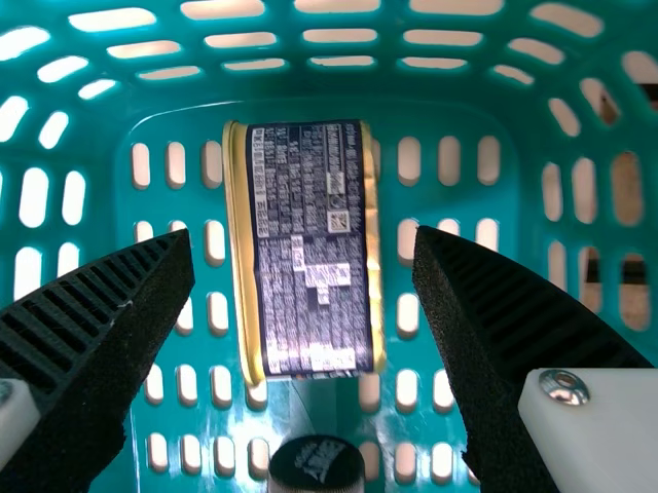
Prompt: What's the distance from my viewpoint to the spot at pixel (498, 298)? Roughly is fine. Tell me briefly.
Response: Depth: 10 centimeters.

Prompt: What's the distance from my viewpoint to the spot at pixel (442, 313)? Roughly is fine. Tell me briefly.
Response: Depth: 11 centimeters.

Prompt: What's the distance from my viewpoint to the coffee bottle at (316, 467)? Roughly is fine. Tell me briefly.
Response: Depth: 18 centimeters.

Prompt: What's the distance from my viewpoint to the spot at pixel (227, 234)? Roughly is fine. Tell me briefly.
Response: Depth: 19 centimeters.

Prompt: What's the distance from my viewpoint to the spot at pixel (500, 127)? Roughly is fine. Tell me briefly.
Response: Depth: 17 centimeters.

Prompt: What's the distance from my viewpoint to the spot at pixel (512, 164)? Roughly is fine. Tell me briefly.
Response: Depth: 18 centimeters.

